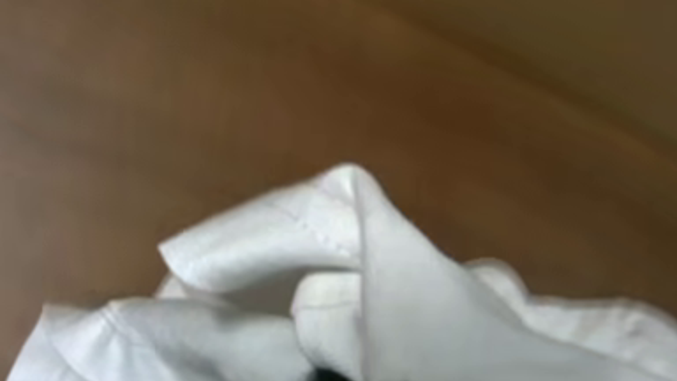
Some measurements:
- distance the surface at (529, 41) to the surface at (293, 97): 226 mm.
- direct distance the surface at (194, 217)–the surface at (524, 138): 317 mm.
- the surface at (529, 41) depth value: 513 mm.
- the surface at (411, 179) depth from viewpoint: 489 mm.
